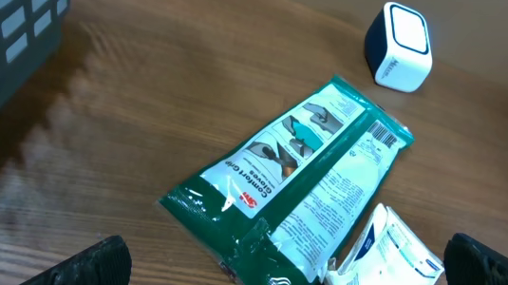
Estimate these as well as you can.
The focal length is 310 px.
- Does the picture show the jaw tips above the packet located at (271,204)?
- No.
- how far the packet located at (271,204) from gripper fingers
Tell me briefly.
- 17.6 centimetres away.
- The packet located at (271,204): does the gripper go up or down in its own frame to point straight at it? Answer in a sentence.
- Go down.
